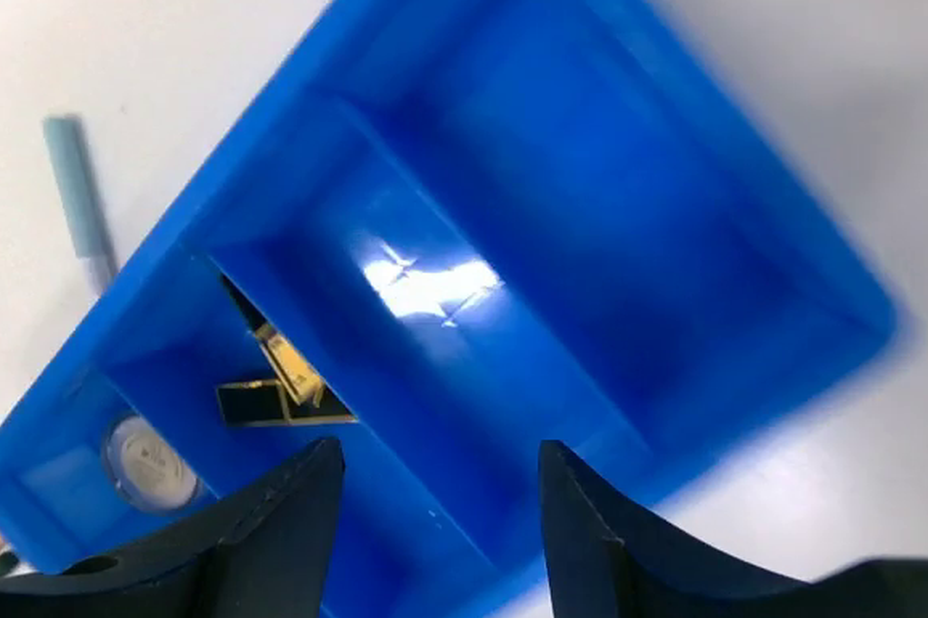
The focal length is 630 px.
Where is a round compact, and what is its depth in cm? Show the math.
Pixel: (153, 479)
Edge pixels: (110, 432), (180, 507)
Apparent size = √((180 − 110)² + (507 − 432)²) = 103 px
Actual size ≈ 5.5 cm
Distance = focal length × actual size ÷ apparent size = 630 × 5.5 ÷ 103 = 33.6 cm
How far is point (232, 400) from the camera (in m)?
0.32
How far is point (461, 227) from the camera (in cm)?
26.2
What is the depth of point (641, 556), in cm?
8.0
